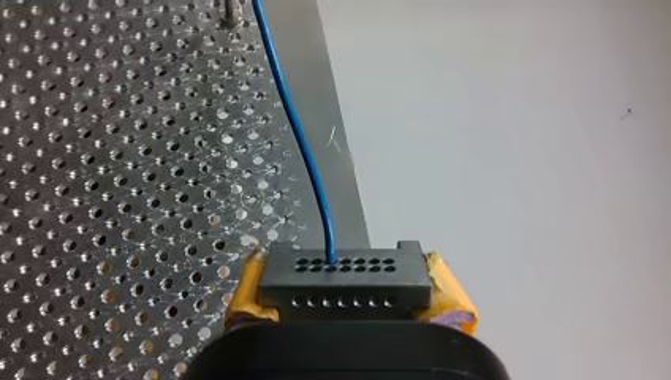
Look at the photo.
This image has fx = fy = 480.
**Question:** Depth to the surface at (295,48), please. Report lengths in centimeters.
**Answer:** Maybe 38.7cm.

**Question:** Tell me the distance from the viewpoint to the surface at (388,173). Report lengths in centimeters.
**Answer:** About 38.8cm from the camera.

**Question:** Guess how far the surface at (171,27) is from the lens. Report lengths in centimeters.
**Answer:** Roughly 37.4cm.

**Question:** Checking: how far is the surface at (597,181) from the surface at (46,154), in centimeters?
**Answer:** The distance is about 44.5cm.

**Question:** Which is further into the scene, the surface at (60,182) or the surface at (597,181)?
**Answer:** The surface at (597,181) is the more distant one.

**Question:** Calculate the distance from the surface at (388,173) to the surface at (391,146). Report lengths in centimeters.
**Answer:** It comes to 2.3cm.

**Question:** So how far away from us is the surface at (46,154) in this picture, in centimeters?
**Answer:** Looks like 34.7cm.

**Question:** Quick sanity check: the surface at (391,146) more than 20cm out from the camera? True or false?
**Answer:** true

